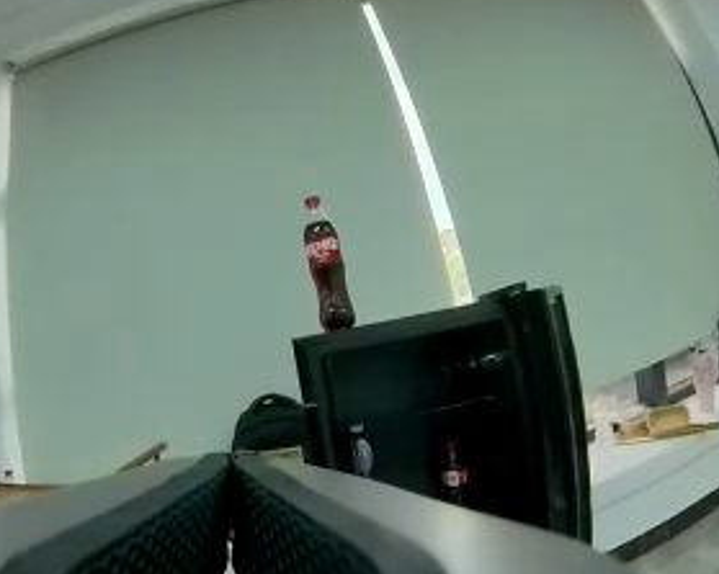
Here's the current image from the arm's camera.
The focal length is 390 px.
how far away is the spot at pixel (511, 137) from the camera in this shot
about 157.1cm
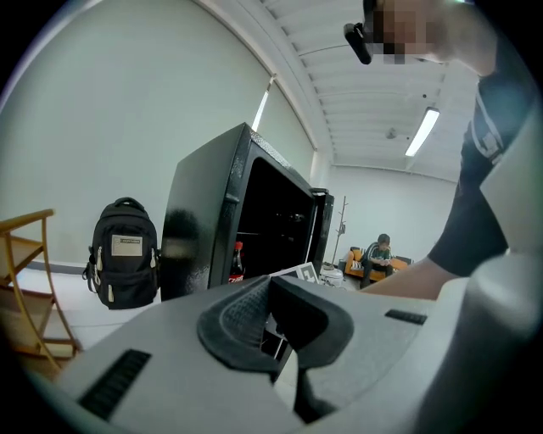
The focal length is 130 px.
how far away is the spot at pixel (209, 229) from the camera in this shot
about 16.3cm
